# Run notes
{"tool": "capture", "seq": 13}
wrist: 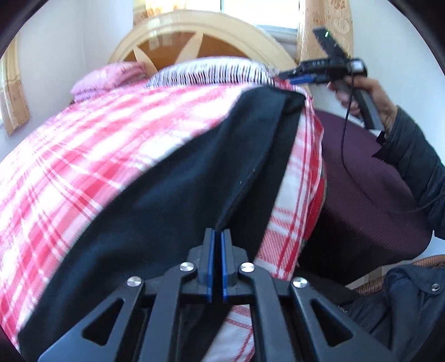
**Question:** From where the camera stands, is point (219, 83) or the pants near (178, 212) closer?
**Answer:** pants near (178, 212)

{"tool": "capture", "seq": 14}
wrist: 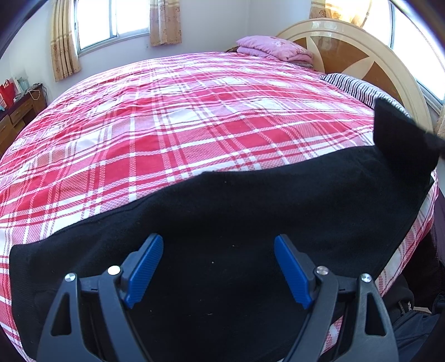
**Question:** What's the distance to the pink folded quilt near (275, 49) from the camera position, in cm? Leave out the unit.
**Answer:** 83.9

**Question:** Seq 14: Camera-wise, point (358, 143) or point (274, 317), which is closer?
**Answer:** point (274, 317)

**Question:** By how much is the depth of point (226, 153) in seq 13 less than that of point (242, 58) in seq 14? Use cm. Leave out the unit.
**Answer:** 60.1

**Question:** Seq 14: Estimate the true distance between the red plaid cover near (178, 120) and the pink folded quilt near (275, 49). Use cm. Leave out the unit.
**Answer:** 116.6

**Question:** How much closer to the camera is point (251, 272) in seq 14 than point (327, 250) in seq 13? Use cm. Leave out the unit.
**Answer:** 8.0

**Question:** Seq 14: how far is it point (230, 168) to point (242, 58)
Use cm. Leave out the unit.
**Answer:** 100.4

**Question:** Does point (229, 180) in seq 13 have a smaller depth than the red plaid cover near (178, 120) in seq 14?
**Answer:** yes

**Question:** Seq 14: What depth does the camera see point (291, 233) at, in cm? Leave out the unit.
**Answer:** 12.5

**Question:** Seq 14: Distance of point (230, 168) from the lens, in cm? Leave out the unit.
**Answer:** 17.1

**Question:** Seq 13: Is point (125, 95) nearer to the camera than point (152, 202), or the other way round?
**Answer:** point (152, 202)

